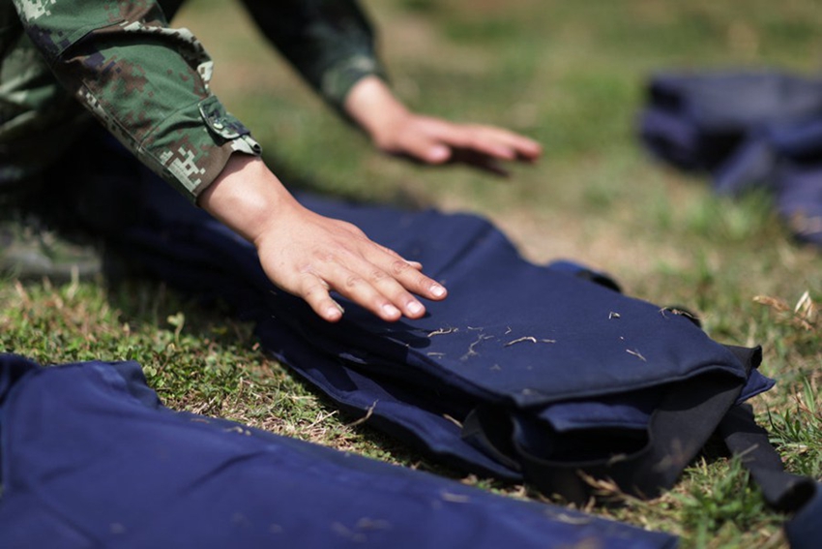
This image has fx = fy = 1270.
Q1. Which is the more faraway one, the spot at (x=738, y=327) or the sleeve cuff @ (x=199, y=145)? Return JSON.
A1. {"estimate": "spot at (x=738, y=327)"}

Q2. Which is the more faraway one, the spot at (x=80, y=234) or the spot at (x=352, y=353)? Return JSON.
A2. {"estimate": "spot at (x=80, y=234)"}

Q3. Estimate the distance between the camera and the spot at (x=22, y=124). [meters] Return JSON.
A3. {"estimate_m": 1.37}

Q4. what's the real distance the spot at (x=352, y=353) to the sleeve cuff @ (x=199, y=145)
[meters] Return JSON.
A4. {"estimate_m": 0.23}

